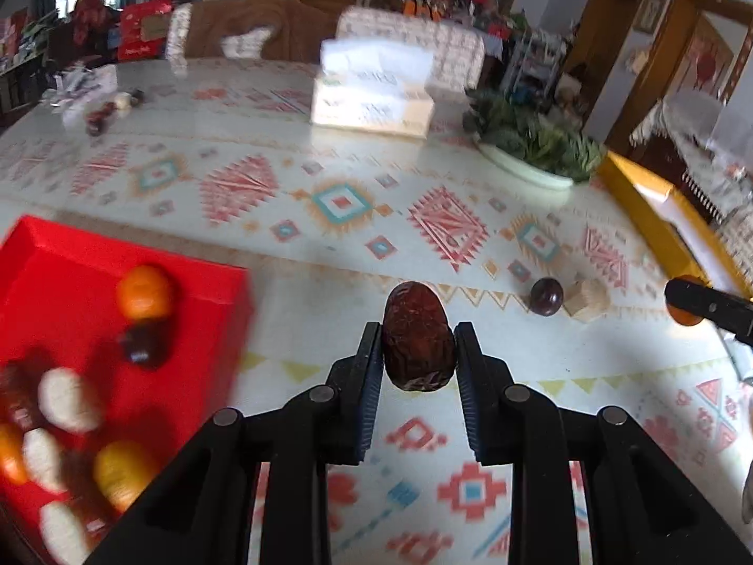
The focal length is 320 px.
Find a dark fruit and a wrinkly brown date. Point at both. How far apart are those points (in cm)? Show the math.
Dark fruit: at (547, 292), depth ≈ 21.6 cm
Wrinkly brown date: at (419, 347), depth ≈ 10.3 cm
Offset across the image ≈ 9.1 cm
Depth offset = 21.6 − 10.3 = 11.3 cm
Distance = √(offset across the image² + depth offset²) = √(9.1² + 11.3²) = 14.5 cm
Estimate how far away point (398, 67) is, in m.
0.344
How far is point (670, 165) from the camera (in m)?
1.276
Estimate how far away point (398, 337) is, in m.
0.106
